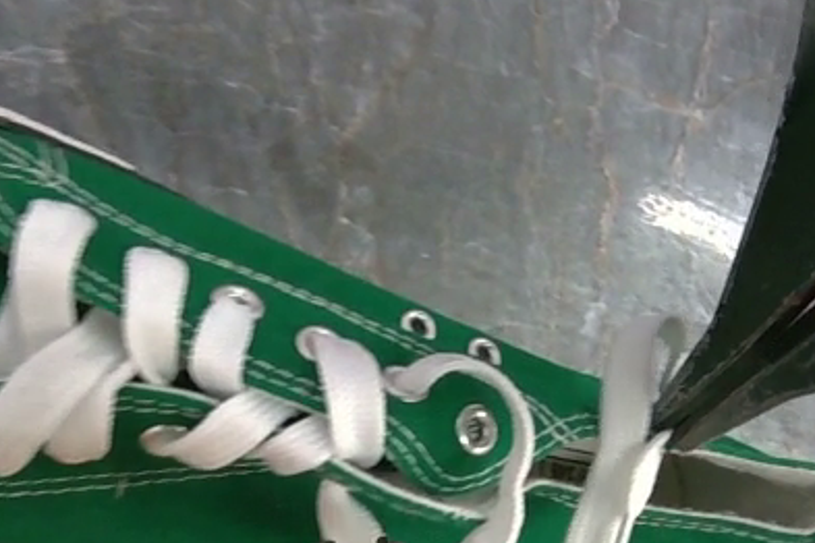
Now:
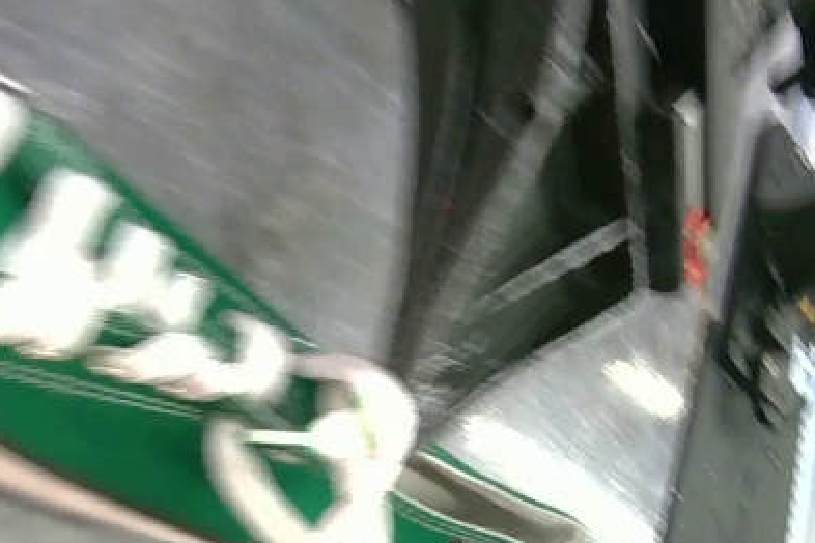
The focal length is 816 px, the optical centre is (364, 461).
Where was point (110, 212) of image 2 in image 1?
[93, 242]
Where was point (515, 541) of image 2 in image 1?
[761, 525]
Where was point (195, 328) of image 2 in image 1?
[249, 378]
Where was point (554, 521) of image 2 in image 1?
[813, 479]
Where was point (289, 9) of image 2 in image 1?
out of view
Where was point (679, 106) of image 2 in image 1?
out of view
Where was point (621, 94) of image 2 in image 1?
out of view
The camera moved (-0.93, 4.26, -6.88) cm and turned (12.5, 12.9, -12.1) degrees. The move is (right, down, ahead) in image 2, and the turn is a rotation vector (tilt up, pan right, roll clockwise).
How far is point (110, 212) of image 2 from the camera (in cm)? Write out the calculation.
Match in image 1: (93, 242)
Lens distortion: small
Corrected for the turn = (93, 242) rotated by (-12.5, -12.9, 12.1) degrees = (-75, 338)
Disparity in x = -75 - 110 = -185 px
Pixels from centre = -75 - 364 = -439 px
Depth = (focal length × move right - pixels from centre × move ahead) / disparity = (816 × (-0.93) - (-439) × (-6.88)) / (-185) = (-758.88 - 3020.32) / (-185) = -3779.2 / (-185) = 20.4 cm
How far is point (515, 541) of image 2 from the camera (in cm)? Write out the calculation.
Match in image 1: (761, 525)
Lens distortion: small
Corrected for the turn = (761, 525) rotated by (-12.5, -12.9, 12.1) degrees = (528, 760)
Disparity in y = 760 - 541 = 219 px
Pixels from centre = 760 - 461 = 299 px
Depth = (focal length × move down - pixels from centre × move ahead) / disparity = (816 × 4.26 - 299 × (-6.88)) / 219 = (3476.16 - (-2057.12)) / 219 = 5533.28 / 219 = 25.3 cm
